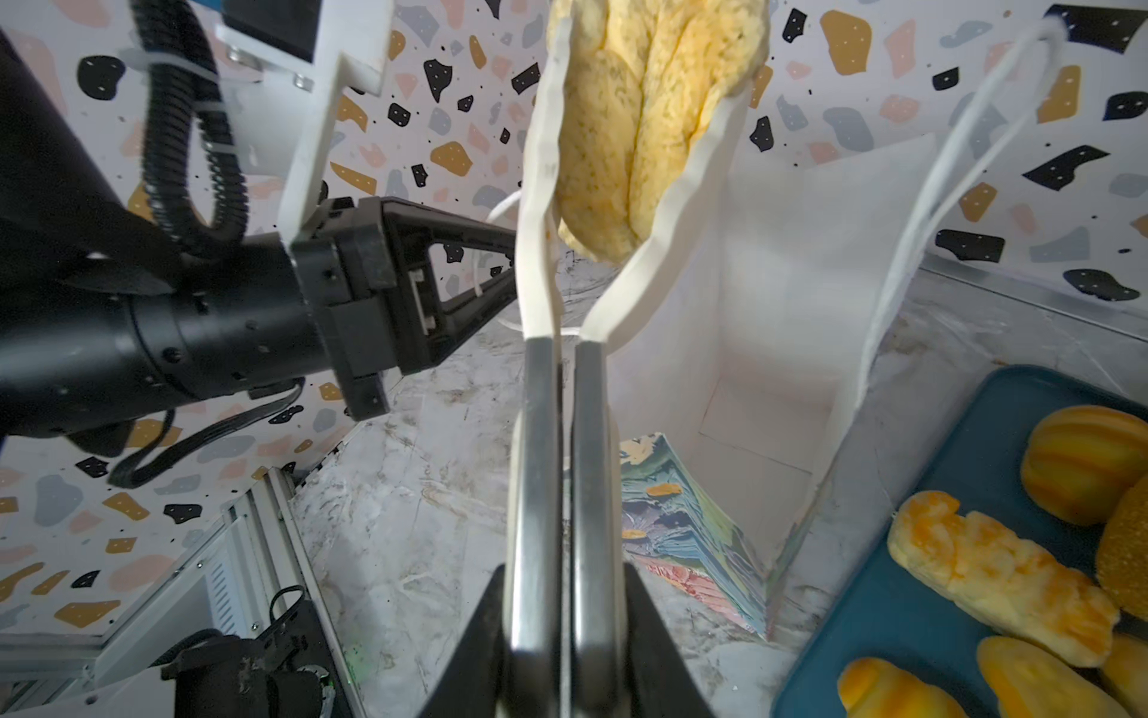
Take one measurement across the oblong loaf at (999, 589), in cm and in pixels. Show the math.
Actual span: about 6.2 cm
Edge pixels: (981, 622), (1028, 539)
Span in the image = sqrt((1028 - 981)^2 + (622 - 539)^2) = 95 px
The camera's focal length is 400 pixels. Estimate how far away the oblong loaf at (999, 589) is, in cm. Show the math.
Distance from the camera = focal length * actual span / span in the image = 400 * 6.2 / 95 = 26.1 cm
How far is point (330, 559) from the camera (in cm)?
49.3
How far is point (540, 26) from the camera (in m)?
0.581
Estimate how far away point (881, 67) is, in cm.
38.8
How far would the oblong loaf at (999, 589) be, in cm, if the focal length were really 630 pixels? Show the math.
Distance from the camera = focal length * actual span / span in the image = 630 * 6.2 / 95 = 41.1 cm
